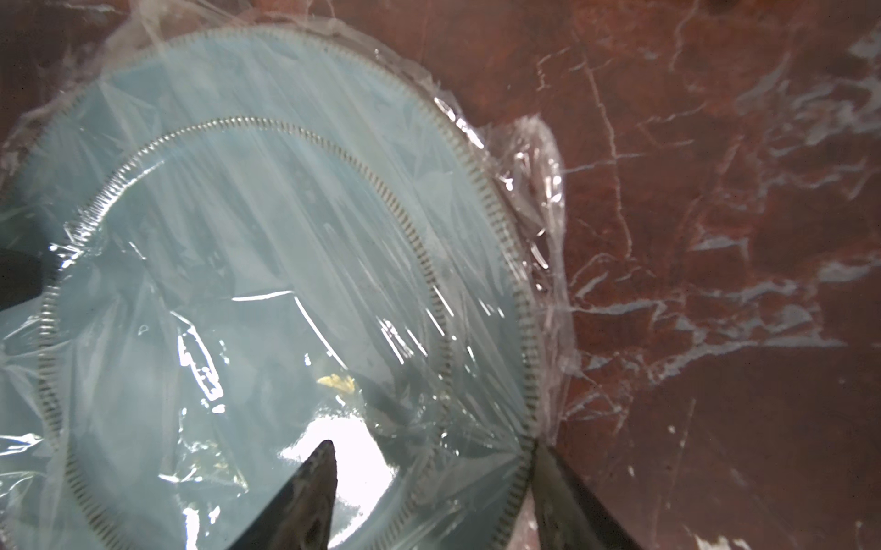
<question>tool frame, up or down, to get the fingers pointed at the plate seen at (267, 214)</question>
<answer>up</answer>
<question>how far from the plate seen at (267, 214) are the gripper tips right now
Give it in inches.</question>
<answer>3.9 in</answer>
